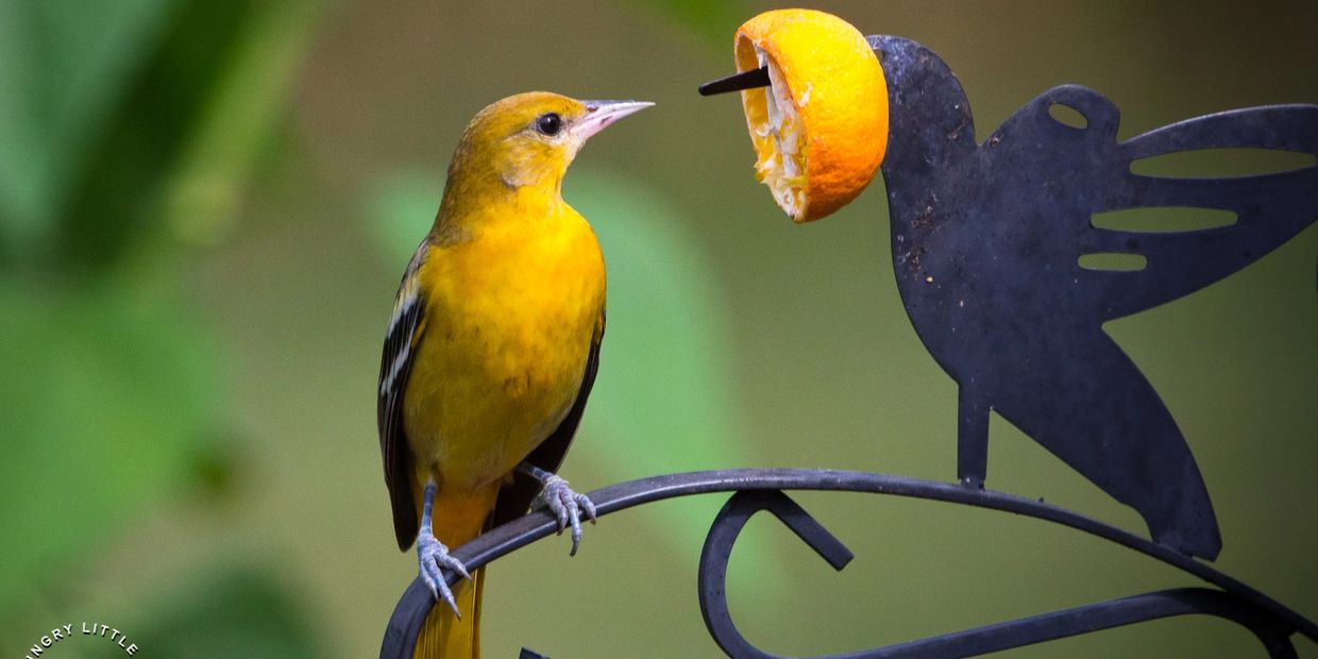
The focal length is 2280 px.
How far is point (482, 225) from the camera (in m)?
0.780
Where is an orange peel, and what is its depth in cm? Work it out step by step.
Position in the image: (813, 110)
Edges: (795, 10), (829, 213)
Span in pixels = √((829 − 795)² + (213 − 10)²) = 206 px
True span ≈ 5.8 cm
Depth = focal length × true span / span in pixels = 2280 × 5.8 / 206 = 64.2 cm
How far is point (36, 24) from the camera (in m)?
0.645
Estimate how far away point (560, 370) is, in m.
0.775
